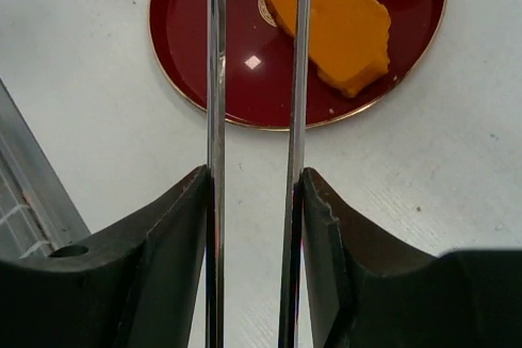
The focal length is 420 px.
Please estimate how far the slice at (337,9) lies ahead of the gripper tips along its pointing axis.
About 22.8 cm
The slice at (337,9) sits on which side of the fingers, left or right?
Right
